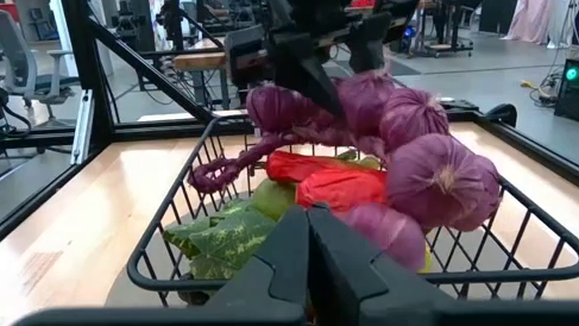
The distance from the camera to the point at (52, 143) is 74.3 cm.
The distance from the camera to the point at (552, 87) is 378.7 cm.
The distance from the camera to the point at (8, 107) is 76.2 cm.
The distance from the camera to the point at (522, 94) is 381.8 cm.
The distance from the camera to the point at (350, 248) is 7.9 cm.
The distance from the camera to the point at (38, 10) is 401.7 cm.
